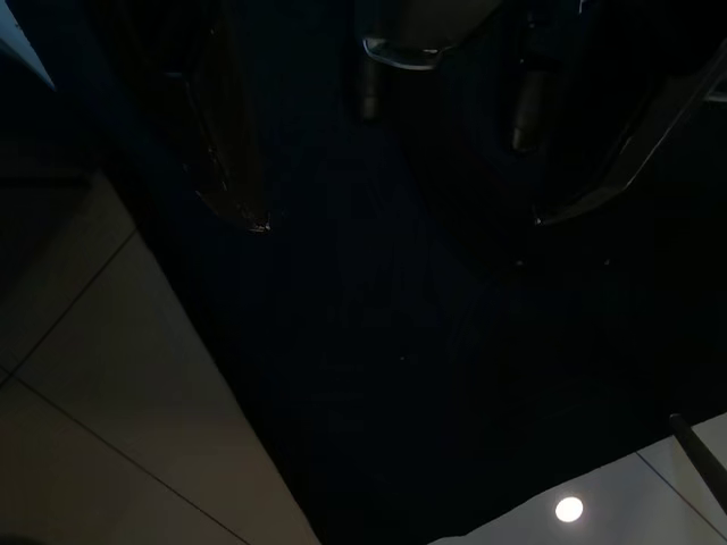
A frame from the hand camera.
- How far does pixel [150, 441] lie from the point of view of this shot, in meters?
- Approximately 0.779 m.
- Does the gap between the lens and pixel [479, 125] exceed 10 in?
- Yes.
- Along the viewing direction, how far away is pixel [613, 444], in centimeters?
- Approximately 81.5 cm.
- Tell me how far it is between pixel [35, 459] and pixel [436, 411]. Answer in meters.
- Approximately 0.708 m.
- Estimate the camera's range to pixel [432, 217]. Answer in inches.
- Approximately 27.0 in.
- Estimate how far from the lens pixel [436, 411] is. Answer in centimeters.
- Approximately 78.5 cm.
